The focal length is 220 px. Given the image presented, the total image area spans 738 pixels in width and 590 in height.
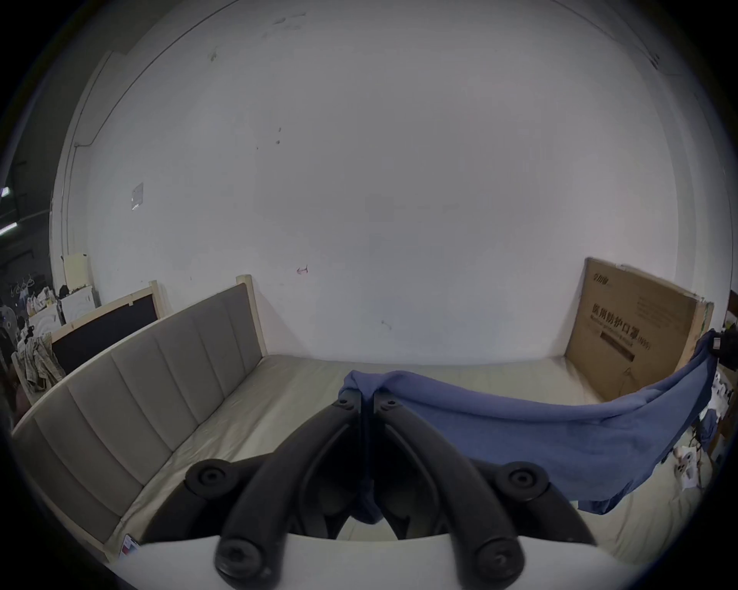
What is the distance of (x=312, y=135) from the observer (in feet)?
2.212

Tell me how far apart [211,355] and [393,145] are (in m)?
0.973

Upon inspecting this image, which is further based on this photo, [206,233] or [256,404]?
[206,233]

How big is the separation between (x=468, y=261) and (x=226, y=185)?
107.7 cm

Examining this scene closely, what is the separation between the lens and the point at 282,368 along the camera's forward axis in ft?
2.835

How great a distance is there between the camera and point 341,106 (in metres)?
0.625

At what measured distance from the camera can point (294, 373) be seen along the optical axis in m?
0.825

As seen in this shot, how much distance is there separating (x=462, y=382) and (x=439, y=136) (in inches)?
35.77

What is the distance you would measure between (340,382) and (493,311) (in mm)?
661

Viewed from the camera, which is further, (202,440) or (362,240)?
(362,240)

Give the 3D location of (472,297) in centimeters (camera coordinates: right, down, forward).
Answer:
(39.9, 0.7, 78.7)

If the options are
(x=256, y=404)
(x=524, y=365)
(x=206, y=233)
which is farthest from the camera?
(x=206, y=233)

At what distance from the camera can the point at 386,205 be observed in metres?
0.731

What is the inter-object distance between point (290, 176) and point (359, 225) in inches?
13.55

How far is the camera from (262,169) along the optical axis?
28.99 inches

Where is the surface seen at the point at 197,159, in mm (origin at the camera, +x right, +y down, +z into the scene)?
(-880, -701, 739)

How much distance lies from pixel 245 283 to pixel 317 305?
33.9 cm

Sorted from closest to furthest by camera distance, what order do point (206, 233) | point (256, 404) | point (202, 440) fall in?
point (202, 440) → point (256, 404) → point (206, 233)

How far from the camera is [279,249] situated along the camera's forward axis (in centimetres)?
83.3

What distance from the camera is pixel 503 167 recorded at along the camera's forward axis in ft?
2.022

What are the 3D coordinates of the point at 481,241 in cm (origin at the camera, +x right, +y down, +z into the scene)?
(41.2, -19.9, 72.0)

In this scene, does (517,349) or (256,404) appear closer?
(256,404)

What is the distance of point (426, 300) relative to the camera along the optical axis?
2.678ft
